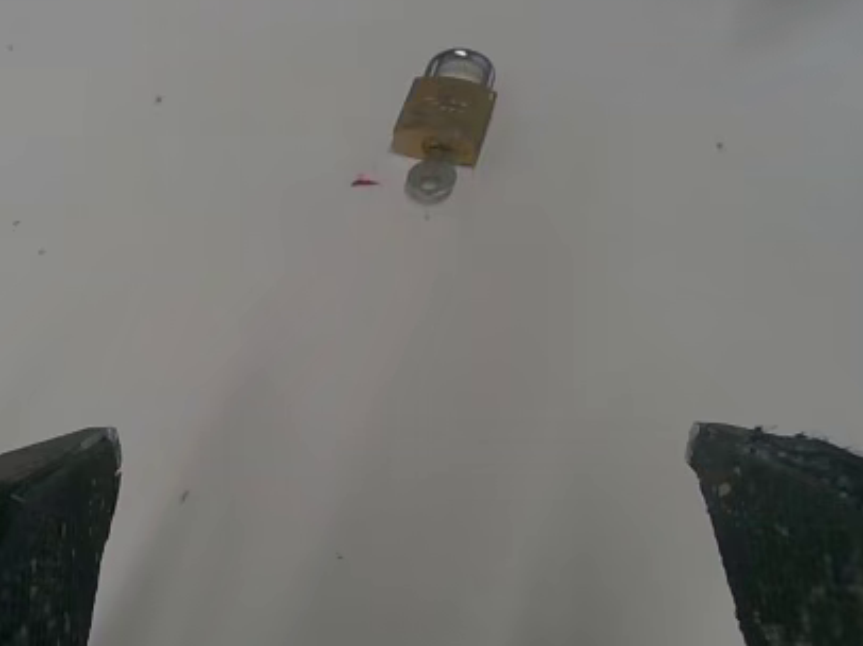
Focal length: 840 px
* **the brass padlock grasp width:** 23 millimeters
